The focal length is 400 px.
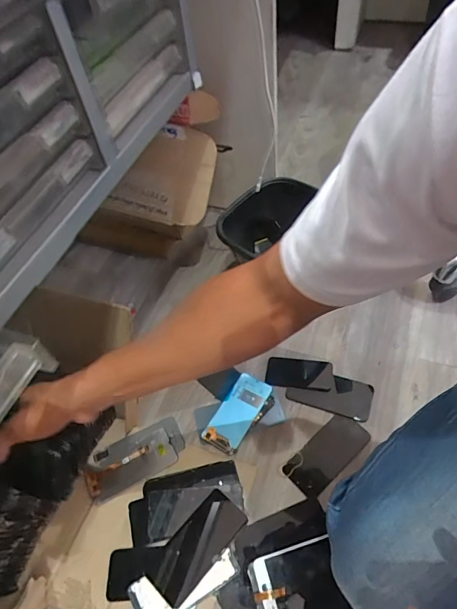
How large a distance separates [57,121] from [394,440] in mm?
507

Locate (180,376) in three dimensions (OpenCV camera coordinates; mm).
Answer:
(-53, 80, 438)

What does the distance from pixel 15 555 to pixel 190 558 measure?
9.95 inches

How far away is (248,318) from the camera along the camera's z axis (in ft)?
1.30

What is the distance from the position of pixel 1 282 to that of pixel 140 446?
1.326 feet

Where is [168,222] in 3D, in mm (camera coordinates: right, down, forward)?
(-129, -175, 883)

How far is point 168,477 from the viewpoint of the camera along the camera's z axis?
2.207 feet

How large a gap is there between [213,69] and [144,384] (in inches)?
23.75

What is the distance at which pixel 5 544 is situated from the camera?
0.54 meters

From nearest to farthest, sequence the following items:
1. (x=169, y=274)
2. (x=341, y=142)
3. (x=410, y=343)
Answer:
(x=410, y=343) < (x=169, y=274) < (x=341, y=142)

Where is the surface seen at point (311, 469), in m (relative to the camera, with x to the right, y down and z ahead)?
(0.145, 0.287, 0.676)

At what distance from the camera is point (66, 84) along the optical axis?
47.7 centimetres

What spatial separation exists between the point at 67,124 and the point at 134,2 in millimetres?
186

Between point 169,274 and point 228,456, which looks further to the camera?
point 169,274

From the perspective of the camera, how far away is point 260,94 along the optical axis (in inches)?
34.36

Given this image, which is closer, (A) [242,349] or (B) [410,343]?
(A) [242,349]

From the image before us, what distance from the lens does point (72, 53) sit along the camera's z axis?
1.538 ft

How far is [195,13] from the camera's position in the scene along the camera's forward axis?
642 millimetres

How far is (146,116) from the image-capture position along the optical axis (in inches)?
25.75

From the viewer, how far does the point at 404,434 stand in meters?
0.40

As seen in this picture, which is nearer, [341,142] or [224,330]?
[224,330]

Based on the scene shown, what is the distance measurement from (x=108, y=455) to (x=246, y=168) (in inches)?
28.99

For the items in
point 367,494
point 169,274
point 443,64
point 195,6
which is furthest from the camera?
point 169,274
